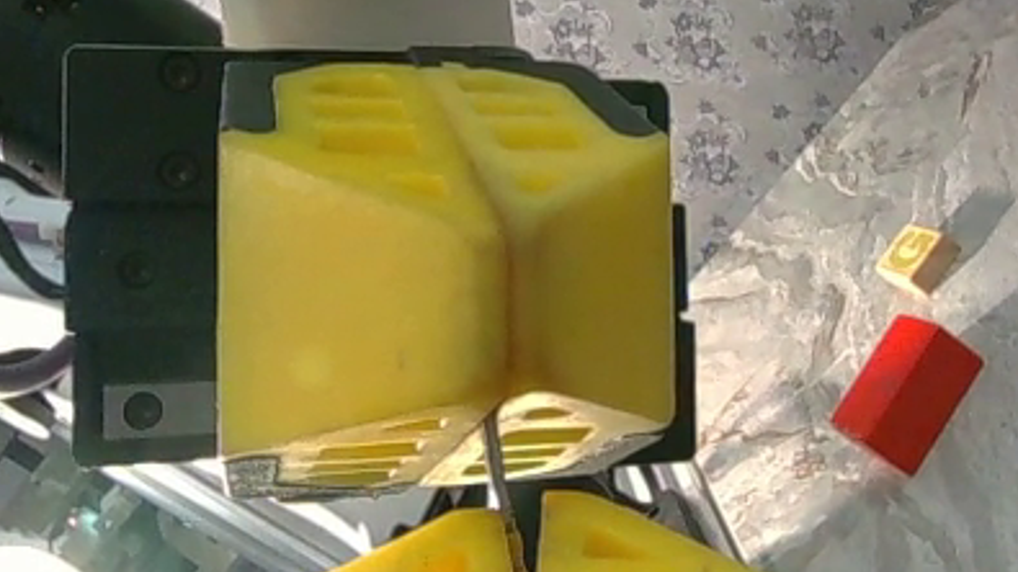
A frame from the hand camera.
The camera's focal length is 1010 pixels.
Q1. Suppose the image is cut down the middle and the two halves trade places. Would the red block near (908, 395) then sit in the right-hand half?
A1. no

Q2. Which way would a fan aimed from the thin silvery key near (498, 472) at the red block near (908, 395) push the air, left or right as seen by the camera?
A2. right

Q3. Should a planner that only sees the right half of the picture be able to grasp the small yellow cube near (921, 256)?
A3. yes

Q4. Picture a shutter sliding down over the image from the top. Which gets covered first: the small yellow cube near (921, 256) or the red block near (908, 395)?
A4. the small yellow cube

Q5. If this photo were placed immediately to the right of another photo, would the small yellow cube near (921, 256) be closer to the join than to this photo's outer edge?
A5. no

